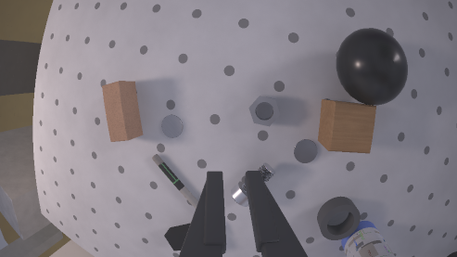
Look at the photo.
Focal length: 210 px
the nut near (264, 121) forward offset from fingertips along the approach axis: 9 cm.
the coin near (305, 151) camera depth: 20 cm.
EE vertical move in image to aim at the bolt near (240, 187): Down.
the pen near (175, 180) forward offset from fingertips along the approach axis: 10 cm.
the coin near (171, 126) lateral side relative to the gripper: Left.
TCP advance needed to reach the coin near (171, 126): 12 cm.
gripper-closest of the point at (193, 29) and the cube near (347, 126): The cube near (347, 126).
